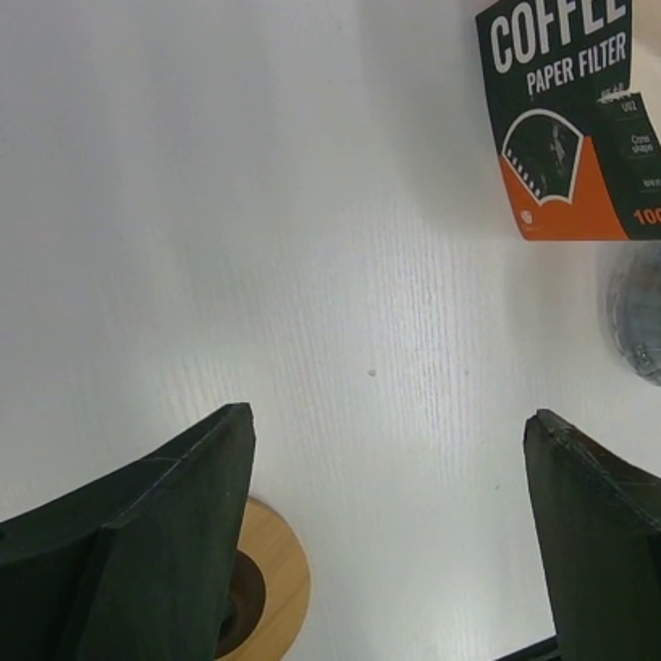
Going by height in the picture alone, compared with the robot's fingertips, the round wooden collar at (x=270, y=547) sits lower.
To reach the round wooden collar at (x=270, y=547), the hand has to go left.
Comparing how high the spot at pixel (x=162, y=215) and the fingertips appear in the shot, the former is higher.
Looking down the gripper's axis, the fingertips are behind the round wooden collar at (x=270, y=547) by 5.5 centimeters.
